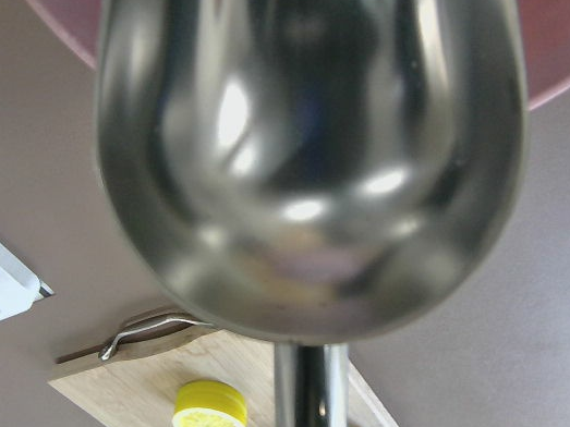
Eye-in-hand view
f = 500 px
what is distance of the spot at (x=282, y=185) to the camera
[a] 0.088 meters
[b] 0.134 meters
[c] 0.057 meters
[b] 0.134 meters
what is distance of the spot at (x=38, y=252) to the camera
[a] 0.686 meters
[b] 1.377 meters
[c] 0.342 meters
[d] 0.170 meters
[c] 0.342 meters
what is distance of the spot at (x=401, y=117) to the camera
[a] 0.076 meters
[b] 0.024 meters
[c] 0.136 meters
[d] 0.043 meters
[c] 0.136 meters
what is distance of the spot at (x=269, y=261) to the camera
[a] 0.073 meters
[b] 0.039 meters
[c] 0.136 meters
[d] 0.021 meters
[c] 0.136 meters
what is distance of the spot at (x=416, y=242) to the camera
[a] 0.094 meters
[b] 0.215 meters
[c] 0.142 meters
[c] 0.142 meters
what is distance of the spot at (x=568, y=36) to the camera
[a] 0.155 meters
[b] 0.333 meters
[a] 0.155 meters
